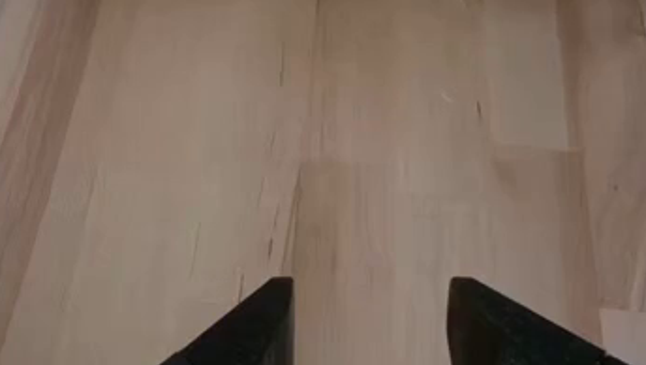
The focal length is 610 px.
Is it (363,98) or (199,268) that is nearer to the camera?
(199,268)

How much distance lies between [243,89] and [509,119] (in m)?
0.136

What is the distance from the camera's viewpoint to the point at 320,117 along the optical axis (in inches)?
11.90

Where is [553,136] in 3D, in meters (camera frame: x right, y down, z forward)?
(0.117, -0.023, 0.308)

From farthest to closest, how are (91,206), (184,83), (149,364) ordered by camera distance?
(184,83), (91,206), (149,364)

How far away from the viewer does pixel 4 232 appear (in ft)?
0.866

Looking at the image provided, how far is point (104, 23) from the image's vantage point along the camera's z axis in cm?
31.6

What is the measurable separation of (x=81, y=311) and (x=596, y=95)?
274 millimetres

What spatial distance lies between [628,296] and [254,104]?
197 millimetres

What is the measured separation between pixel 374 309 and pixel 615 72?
190 mm

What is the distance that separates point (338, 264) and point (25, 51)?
0.189 meters

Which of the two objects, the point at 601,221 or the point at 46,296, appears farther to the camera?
the point at 601,221

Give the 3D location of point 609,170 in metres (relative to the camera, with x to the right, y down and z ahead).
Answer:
(0.143, -0.006, 0.303)

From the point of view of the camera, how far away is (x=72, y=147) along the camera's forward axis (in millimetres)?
284

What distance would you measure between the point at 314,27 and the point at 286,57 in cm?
2.5

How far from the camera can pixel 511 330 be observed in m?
0.082

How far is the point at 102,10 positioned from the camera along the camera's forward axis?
319mm

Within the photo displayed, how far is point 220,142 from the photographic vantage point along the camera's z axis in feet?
0.958

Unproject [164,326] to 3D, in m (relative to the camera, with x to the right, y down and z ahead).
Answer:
(-0.066, 0.060, 0.252)

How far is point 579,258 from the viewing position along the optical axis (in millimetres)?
280

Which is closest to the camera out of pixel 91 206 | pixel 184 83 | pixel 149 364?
pixel 149 364

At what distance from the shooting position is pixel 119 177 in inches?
11.00

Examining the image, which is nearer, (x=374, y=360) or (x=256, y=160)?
(x=374, y=360)
